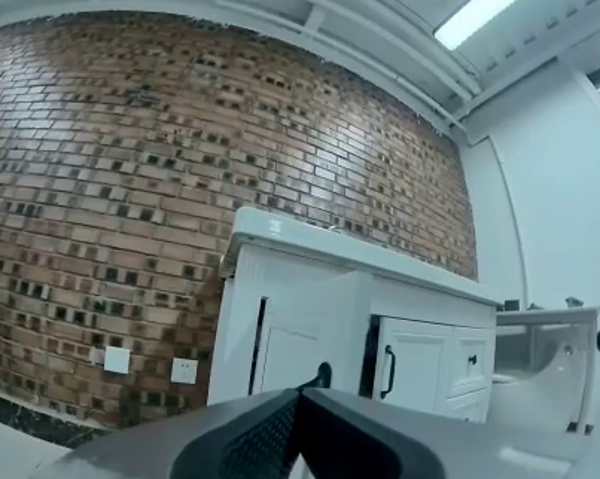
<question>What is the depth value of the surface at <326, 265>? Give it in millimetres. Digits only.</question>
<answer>433</answer>
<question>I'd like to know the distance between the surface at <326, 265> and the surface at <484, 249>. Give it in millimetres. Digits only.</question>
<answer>1807</answer>
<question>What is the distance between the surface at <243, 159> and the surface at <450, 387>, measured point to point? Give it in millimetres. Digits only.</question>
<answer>1110</answer>
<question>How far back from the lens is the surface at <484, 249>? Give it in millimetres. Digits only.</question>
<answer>1538</answer>
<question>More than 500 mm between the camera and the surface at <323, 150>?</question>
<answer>yes</answer>
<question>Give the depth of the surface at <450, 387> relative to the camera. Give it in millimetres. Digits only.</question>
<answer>523</answer>
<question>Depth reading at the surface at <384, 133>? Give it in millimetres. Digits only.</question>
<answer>1399</answer>
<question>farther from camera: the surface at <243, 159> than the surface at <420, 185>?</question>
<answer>no</answer>
